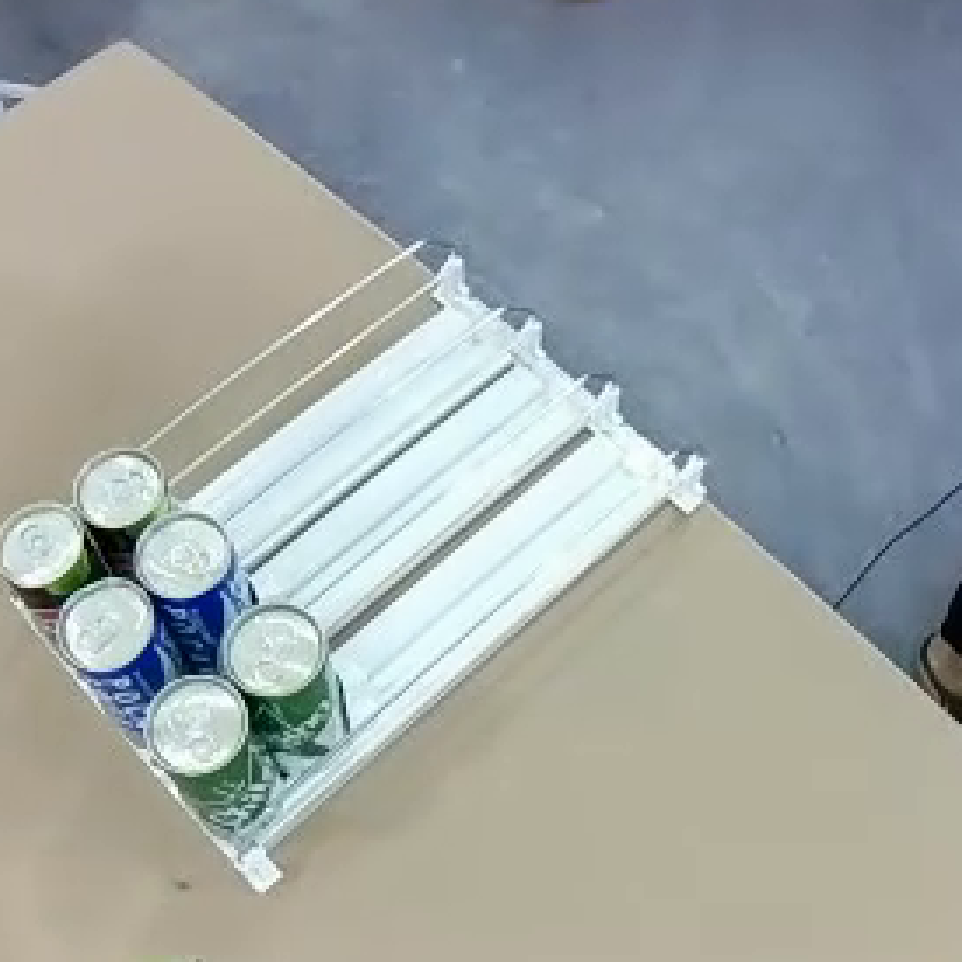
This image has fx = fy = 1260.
Question: Before I do anything, I need to know how wide the green can at (x=204, y=743) is. Report lengths in mm. Reply in plain English.
Answer: It measures about 48 mm.

Question: Which is farther away in this picture, the rack at (x=432, y=505) or the green can at (x=204, y=743)? Reply in plain English.
Answer: The rack is farther.

